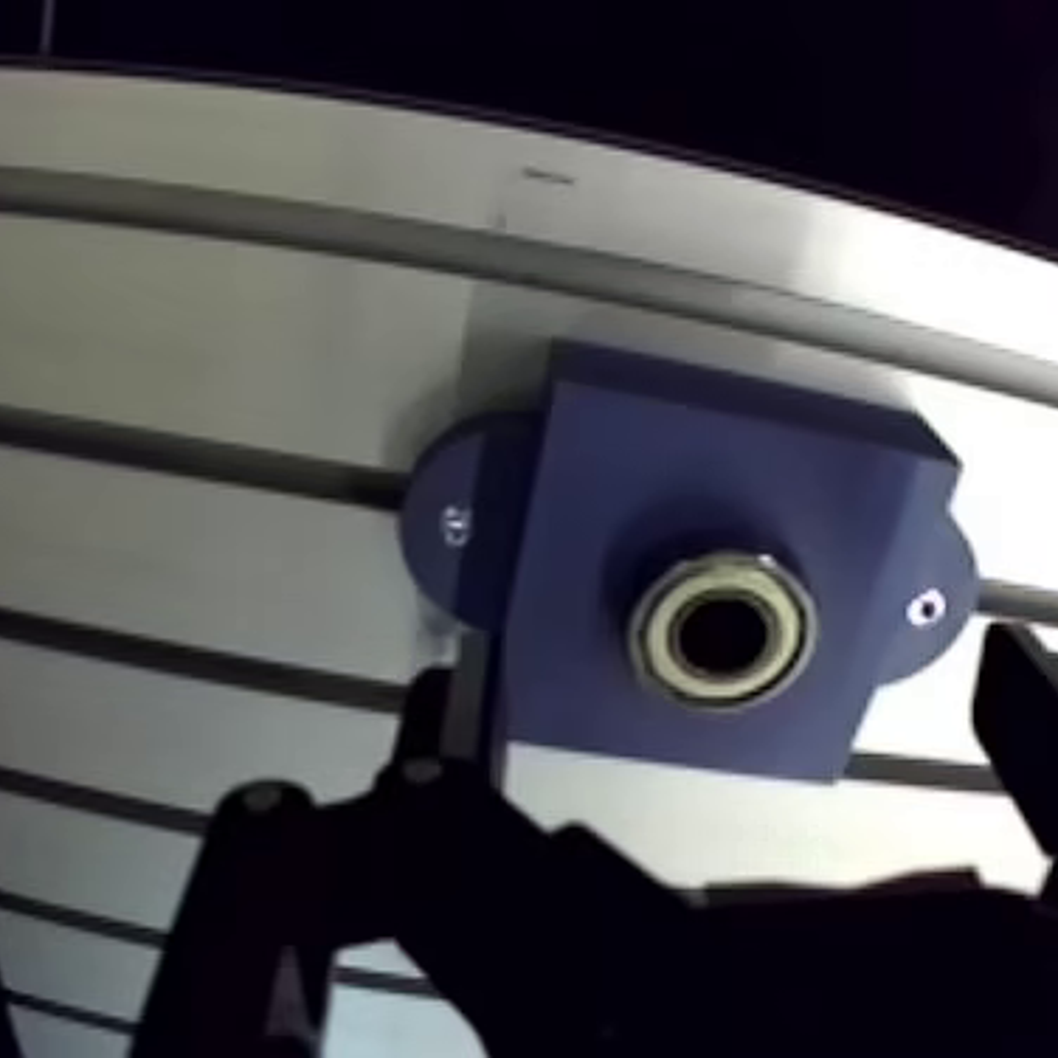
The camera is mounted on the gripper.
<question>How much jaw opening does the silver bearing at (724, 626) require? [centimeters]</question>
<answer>Around 3.4 cm.</answer>
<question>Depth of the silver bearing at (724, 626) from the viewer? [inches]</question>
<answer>Around 7.6 in.</answer>
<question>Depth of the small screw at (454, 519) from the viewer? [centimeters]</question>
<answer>Around 20.5 cm.</answer>
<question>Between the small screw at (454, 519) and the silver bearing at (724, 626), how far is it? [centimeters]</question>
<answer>Around 5.4 cm.</answer>
